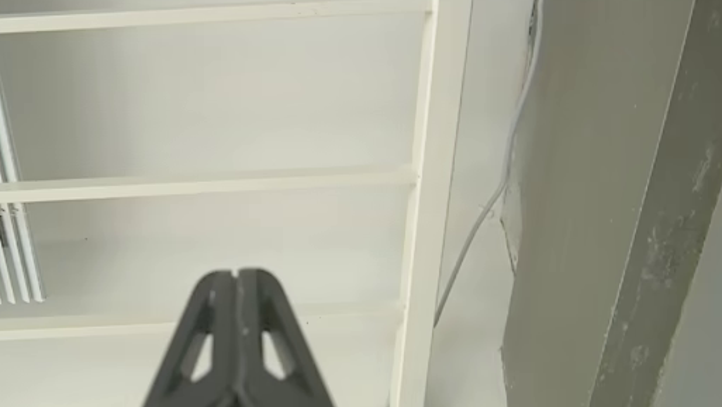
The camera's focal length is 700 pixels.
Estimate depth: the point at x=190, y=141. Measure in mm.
1032
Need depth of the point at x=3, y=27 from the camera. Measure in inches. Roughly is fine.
27
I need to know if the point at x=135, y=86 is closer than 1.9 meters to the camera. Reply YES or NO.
YES
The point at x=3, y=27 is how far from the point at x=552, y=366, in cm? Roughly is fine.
79
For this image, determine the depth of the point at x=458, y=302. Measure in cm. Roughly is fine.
114
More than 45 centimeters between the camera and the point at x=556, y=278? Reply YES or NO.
YES
